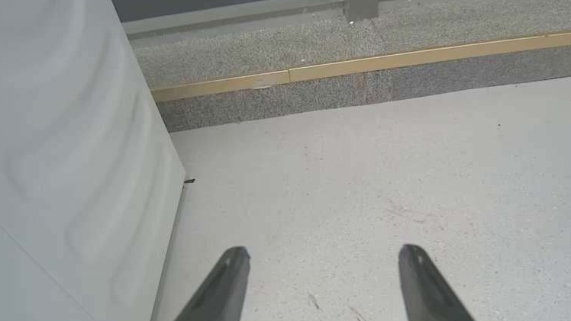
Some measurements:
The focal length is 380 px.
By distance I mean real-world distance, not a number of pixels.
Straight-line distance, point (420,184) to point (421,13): 22.6 in.
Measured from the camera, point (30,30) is 16.3 in away.
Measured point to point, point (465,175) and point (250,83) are 20.5 in apart.
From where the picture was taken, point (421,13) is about 40.8 in away.
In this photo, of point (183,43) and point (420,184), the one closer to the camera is point (420,184).
